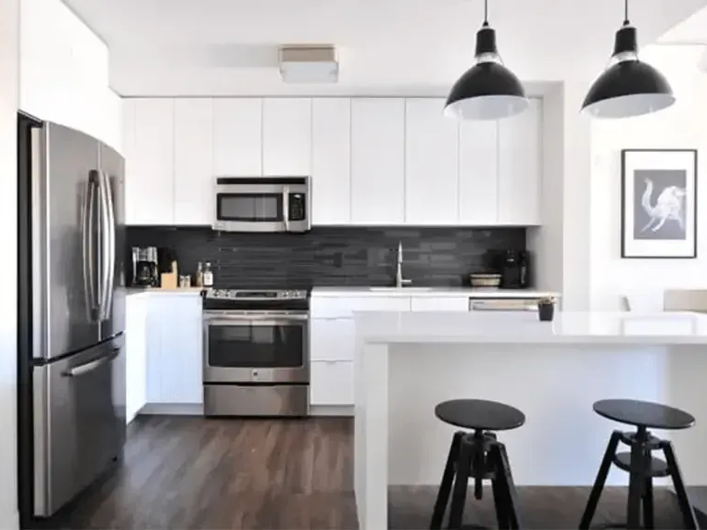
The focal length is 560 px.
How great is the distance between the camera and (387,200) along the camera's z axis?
14.6 ft

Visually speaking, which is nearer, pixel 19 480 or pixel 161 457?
pixel 19 480

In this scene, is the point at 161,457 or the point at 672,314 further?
the point at 161,457

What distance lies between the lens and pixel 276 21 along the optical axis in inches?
119

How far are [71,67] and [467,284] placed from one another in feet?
11.0

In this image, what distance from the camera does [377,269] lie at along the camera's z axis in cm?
486

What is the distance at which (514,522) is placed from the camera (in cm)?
207

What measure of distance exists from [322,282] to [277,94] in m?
1.57

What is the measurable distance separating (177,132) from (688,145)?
4.09m

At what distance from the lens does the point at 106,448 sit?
2961 mm

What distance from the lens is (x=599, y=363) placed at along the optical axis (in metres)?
2.61

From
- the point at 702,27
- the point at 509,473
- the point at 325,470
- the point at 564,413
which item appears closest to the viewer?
the point at 509,473

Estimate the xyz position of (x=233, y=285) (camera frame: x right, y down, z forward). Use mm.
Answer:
(-1027, 178, 4803)

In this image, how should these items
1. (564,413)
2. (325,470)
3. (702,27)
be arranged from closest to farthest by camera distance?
(564,413), (325,470), (702,27)

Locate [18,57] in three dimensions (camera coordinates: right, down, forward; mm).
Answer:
(-1393, -860, 2346)

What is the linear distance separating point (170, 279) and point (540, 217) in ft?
9.81

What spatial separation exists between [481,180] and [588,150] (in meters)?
0.81

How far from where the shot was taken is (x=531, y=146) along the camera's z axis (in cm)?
443

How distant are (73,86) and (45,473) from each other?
185 centimetres

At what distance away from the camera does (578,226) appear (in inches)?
160

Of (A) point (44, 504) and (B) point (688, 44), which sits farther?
(B) point (688, 44)

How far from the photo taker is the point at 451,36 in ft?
10.7

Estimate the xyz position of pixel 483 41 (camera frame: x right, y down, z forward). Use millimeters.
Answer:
(555, -957, 2403)
